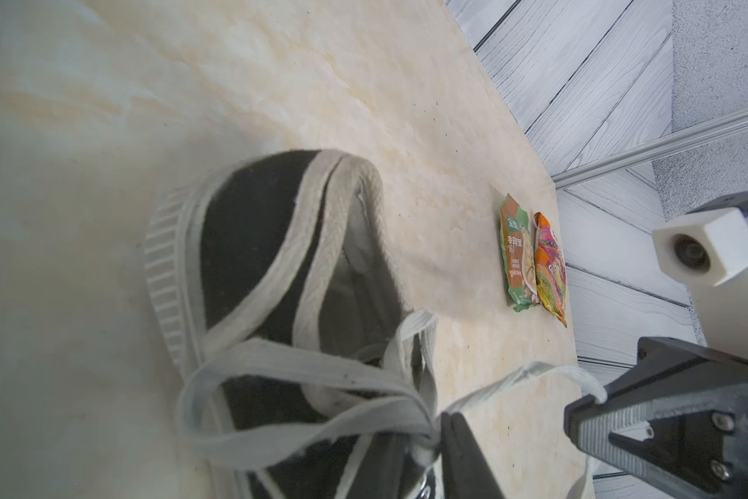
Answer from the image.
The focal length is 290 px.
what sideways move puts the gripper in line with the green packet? That's 0.141 m right.
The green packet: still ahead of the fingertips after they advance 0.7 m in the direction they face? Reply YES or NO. NO
